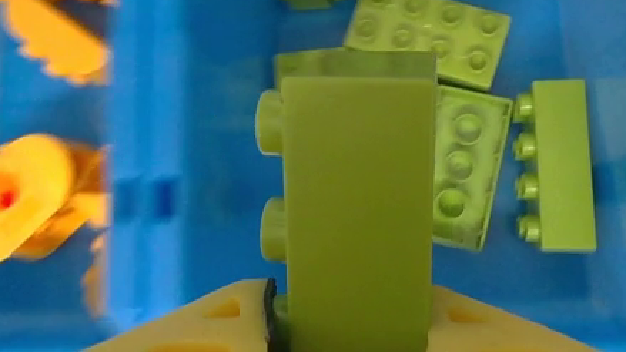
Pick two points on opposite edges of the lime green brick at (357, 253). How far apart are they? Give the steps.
True size ~ 2.4 cm
Edge pixels: (263, 251), (430, 255)
Size in pixels = sqrt((430 - 263)**2 + (255 - 251)**2) = 167 px
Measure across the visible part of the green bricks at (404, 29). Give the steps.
True size ~ 6.5 cm
Edge pixels: (352, 15), (501, 55)
Size in pixels = sqrt((501 - 352)**2 + (55 - 15)**2) = 154 px
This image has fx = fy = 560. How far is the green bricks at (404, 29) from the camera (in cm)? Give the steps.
Distance from the camera = focal length * true size / size in pixels = 560 * 6.5 / 154 = 23.6 cm
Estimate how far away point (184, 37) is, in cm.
15.7
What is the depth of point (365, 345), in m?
0.07
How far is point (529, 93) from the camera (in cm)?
21.9
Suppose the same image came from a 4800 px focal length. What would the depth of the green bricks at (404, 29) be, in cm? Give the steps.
Distance from the camera = focal length * true size / size in pixels = 4800 * 6.5 / 154 = 202.6 cm
